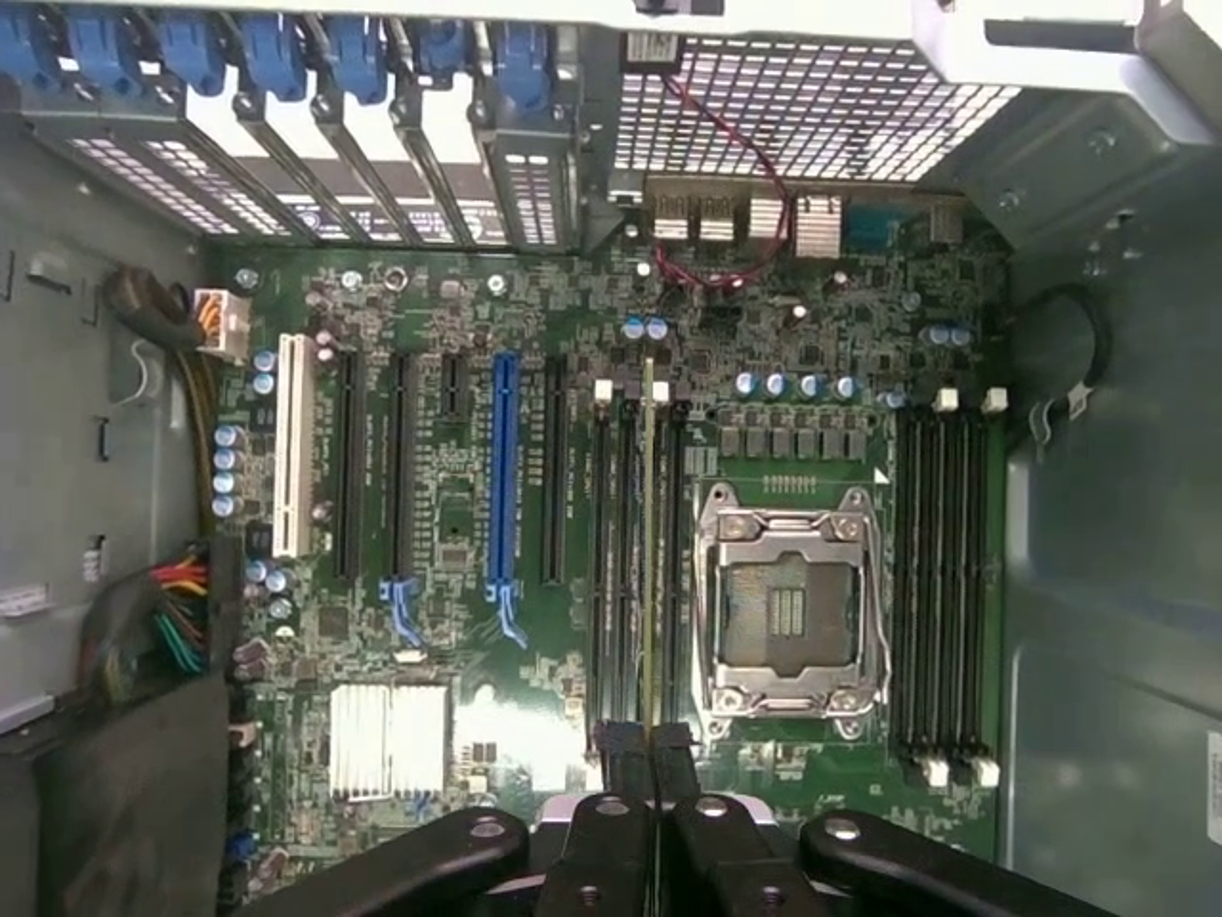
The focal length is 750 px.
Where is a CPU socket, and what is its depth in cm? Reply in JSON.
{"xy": [787, 621], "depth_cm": 30.6}
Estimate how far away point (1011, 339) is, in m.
0.313
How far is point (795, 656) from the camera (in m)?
0.306
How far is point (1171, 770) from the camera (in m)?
0.223
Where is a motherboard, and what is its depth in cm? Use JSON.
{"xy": [541, 497], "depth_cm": 30.5}
